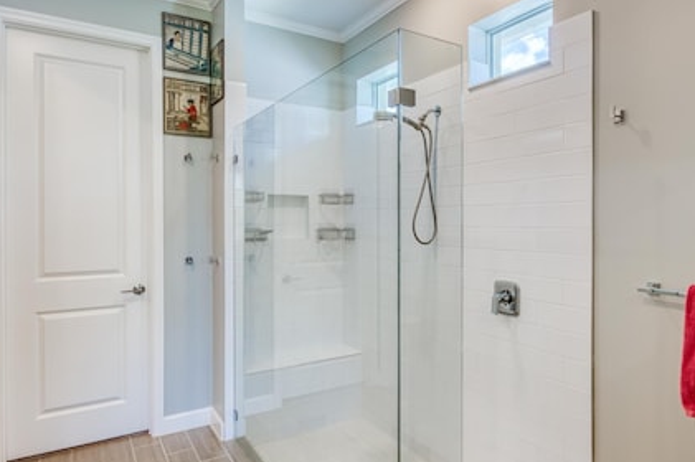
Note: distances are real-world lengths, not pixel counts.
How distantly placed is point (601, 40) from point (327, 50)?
2368 mm

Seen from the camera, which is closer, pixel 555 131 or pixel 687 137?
pixel 687 137

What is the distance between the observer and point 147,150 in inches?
128

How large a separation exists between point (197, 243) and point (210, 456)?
4.22 feet

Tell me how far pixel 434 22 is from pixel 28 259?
8.70ft

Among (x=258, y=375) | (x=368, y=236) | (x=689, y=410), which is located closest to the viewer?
(x=689, y=410)

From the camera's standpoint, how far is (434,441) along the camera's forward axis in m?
2.28

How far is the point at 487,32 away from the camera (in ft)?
7.86

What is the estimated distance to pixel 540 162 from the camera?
198 cm

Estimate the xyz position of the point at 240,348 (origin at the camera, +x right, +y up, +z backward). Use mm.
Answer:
(-646, -733, -3197)

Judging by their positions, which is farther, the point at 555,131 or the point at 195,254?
the point at 195,254

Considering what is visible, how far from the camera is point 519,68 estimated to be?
221 cm

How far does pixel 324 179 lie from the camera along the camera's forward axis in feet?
8.37

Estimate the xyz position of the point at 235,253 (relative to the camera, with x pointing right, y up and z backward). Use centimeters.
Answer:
(-68, -14, -319)

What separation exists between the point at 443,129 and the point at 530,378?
47.3 inches

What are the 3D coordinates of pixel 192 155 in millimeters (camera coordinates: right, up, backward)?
(-981, 492, -3329)

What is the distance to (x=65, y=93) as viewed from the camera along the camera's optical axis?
122 inches

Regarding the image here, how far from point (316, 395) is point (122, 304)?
4.89 ft

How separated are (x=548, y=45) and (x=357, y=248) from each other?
4.04 ft

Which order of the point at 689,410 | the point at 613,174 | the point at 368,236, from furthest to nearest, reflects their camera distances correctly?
the point at 368,236 > the point at 613,174 > the point at 689,410

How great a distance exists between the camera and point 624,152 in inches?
65.0

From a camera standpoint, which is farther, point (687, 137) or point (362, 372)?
point (362, 372)

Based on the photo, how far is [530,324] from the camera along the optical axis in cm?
206
